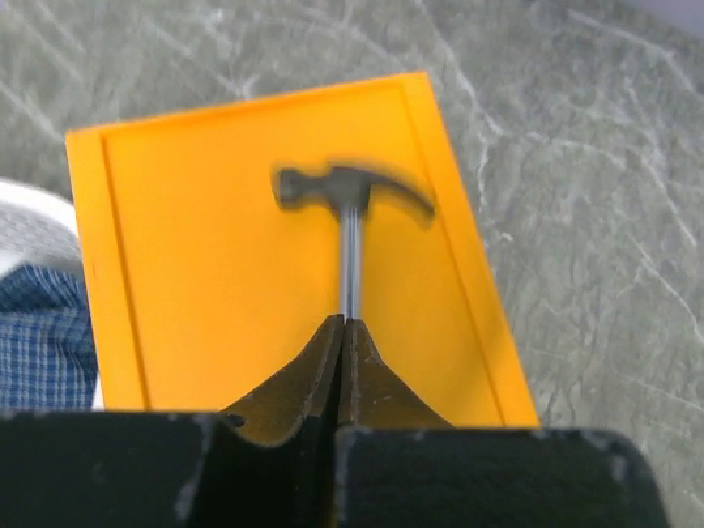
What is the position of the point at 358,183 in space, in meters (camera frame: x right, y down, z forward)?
(0.003, -0.032, 0.206)

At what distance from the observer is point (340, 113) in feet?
0.762

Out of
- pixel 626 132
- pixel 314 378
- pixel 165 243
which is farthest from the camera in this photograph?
pixel 626 132

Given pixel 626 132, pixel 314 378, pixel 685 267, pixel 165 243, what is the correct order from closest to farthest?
pixel 314 378, pixel 165 243, pixel 685 267, pixel 626 132

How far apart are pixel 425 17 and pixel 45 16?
0.298m

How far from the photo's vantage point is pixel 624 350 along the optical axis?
0.368 metres

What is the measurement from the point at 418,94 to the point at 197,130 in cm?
10.1

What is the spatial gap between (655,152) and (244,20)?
0.351 meters

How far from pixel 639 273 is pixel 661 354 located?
0.204 ft

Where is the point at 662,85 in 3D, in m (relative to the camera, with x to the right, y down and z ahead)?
(0.268, -0.154, 0.431)

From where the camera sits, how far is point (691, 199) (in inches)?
15.94

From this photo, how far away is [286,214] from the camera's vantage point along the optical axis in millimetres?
217

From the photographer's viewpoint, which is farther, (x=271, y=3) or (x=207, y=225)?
(x=271, y=3)

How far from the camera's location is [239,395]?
198 mm

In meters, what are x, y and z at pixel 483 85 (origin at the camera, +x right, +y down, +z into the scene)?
(0.108, -0.146, 0.415)

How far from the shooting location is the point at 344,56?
0.410 meters

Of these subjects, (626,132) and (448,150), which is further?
(626,132)

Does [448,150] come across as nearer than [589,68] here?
Yes

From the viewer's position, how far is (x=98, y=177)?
0.213 meters

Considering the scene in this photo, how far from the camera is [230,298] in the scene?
20.6 cm

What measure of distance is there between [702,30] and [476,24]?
209 mm

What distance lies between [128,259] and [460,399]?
14.5 cm

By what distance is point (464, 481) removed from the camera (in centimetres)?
3.1
